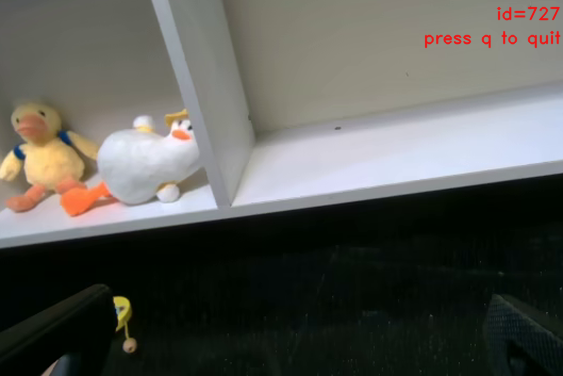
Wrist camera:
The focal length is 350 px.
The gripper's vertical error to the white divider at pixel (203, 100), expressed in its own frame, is 0.002 m up.
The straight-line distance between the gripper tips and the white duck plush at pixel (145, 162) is 0.282 m.
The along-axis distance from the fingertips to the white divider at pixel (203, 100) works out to 0.224 m.
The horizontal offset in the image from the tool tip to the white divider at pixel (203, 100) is 0.070 m left.
